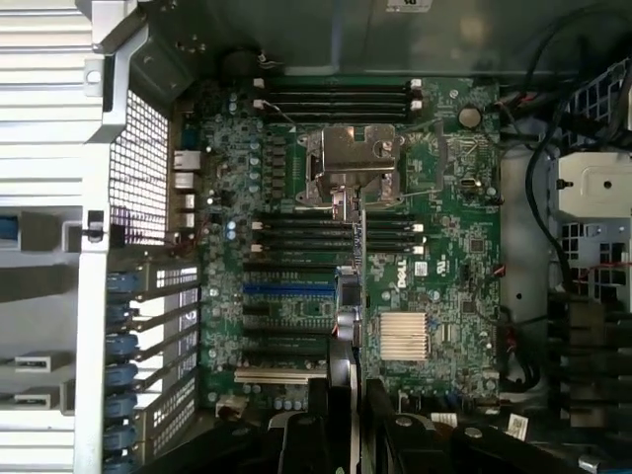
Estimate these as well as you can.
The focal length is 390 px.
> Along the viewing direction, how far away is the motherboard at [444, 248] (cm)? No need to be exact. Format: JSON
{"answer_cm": 37}
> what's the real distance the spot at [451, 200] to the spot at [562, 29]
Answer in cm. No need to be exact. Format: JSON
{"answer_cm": 16}
